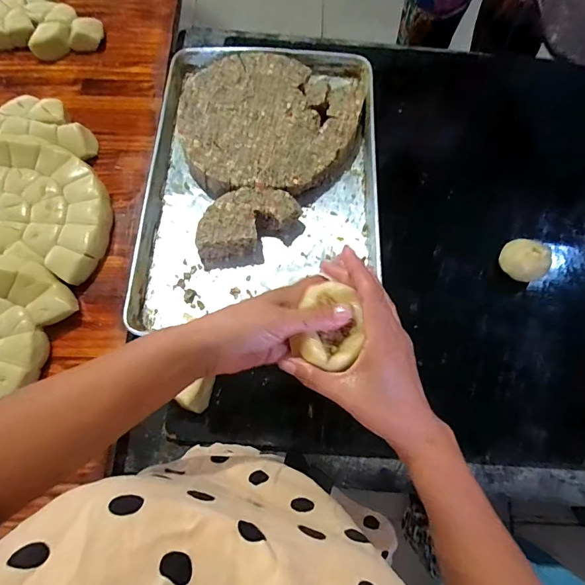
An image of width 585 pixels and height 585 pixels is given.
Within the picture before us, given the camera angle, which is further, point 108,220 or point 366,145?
point 366,145

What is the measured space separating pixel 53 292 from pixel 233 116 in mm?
441

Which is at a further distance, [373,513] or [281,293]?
[373,513]

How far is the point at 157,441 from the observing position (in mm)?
644

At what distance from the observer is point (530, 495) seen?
2.058 feet

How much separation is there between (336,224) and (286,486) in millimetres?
493

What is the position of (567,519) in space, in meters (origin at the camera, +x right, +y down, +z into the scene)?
(0.807, 0.666, 1.202)

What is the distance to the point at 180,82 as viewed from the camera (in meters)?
0.834

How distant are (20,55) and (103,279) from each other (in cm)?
53.7

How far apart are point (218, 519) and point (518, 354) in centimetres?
60.3

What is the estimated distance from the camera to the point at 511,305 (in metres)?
0.709

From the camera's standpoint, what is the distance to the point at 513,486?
627mm

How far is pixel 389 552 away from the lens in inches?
18.78

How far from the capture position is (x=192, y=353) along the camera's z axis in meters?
0.315

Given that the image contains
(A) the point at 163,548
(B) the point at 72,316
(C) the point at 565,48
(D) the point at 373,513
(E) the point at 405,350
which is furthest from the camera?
(C) the point at 565,48

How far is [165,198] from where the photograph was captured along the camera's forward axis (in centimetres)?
75.2

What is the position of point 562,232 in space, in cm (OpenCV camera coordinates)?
(50.3, -11.1, 76.2)

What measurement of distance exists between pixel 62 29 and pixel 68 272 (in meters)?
0.539

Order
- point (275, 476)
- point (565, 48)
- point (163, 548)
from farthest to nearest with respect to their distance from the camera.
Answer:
point (565, 48) → point (275, 476) → point (163, 548)

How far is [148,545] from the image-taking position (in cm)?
22.9

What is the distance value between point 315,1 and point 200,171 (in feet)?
5.930

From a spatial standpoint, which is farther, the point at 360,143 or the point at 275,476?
the point at 360,143

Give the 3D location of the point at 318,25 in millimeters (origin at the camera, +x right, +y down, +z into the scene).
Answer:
(129, -1317, 2017)
